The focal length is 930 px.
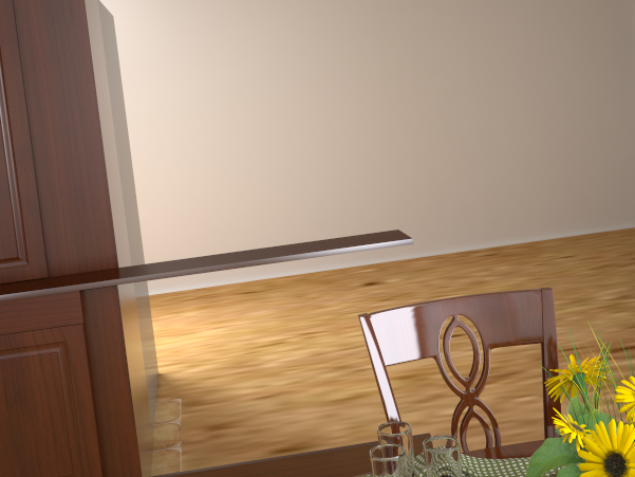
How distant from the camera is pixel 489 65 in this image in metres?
6.59

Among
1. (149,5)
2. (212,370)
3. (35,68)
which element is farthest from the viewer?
(149,5)

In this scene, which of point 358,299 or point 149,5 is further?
point 149,5

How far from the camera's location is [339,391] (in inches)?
163

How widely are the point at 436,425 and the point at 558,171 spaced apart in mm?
3579

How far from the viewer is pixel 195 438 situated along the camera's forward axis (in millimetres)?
3780

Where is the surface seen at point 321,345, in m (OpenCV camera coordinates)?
(0.02, 0.53, 4.84)

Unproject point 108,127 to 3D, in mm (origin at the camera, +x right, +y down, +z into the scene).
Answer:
(-751, -395, 3301)

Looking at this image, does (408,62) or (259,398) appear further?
(408,62)

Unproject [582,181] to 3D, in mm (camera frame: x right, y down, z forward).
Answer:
(1899, -417, 6822)

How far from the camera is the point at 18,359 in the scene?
2.90m

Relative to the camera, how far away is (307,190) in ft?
21.5

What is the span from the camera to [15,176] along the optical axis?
2.98 metres

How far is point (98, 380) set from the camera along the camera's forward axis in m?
3.01

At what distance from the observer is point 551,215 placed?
682 cm

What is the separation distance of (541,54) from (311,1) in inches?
66.6

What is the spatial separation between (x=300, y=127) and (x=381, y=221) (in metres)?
0.88

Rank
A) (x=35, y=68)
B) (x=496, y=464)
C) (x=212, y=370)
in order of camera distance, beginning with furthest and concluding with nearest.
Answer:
(x=212, y=370) → (x=35, y=68) → (x=496, y=464)

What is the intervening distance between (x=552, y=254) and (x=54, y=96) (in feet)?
13.6

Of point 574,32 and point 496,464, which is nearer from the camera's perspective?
point 496,464

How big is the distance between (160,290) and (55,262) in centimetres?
346

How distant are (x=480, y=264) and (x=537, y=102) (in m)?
1.32

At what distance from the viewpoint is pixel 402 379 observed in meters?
4.21
